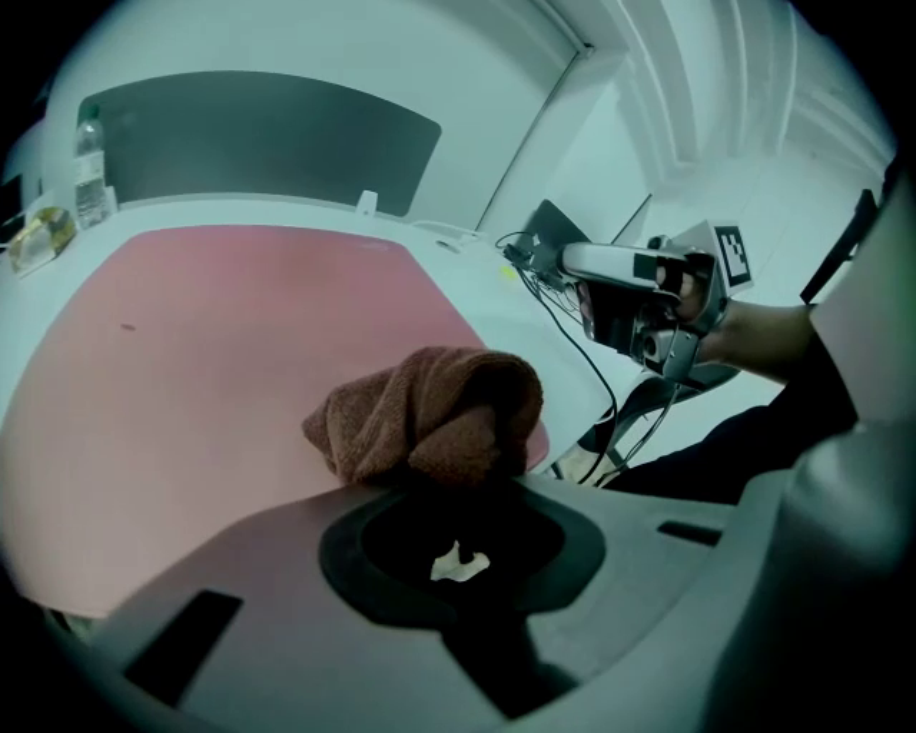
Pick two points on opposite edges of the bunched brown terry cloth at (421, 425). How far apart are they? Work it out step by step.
Real size ≈ 5.6 cm
Edges: (419, 479), (424, 348)
Size in the image = √((424 − 419)² + (479 − 348)²) = 131 px
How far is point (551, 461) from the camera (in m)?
0.163
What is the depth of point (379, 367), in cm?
15.1
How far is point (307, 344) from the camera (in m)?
0.134
